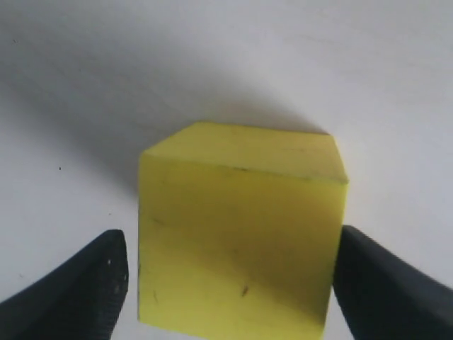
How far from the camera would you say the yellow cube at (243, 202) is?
Approximately 3.9 inches.
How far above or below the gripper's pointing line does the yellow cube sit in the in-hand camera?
1.1 inches up.
